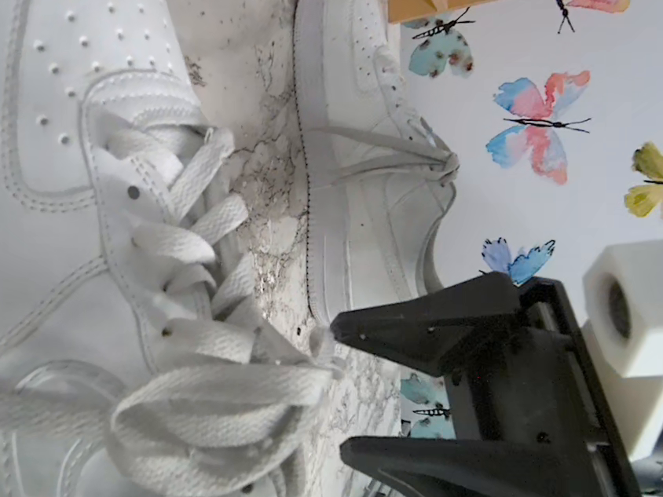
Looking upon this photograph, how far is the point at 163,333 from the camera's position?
0.14 metres

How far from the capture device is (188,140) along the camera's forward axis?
0.522 ft

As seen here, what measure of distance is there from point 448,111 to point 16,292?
2.704ft

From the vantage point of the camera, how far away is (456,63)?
34.26 inches

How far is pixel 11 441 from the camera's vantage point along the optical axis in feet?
0.38

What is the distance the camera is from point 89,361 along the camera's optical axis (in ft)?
0.41

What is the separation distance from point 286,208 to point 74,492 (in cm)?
30.8

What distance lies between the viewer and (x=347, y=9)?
0.41m

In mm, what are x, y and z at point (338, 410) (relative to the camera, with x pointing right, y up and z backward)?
(0, -150, -545)

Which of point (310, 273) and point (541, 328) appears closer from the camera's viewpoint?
point (541, 328)

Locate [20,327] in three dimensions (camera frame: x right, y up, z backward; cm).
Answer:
(-7.7, -1.9, -11.8)

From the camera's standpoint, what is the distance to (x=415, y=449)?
214mm

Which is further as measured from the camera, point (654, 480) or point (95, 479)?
point (654, 480)

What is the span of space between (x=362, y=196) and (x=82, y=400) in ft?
1.08

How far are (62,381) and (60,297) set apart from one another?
0.02 metres

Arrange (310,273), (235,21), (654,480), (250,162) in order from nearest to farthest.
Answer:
(654,480) < (235,21) < (250,162) < (310,273)

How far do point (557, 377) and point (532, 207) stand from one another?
659 millimetres

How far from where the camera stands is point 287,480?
13.8cm

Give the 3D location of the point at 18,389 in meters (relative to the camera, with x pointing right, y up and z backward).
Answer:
(-0.077, -0.033, -0.117)

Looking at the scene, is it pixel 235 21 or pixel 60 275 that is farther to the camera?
pixel 235 21

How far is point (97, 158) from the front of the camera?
130 mm

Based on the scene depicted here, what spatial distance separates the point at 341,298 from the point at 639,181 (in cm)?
54.4

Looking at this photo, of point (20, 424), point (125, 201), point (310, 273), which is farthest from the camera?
point (310, 273)
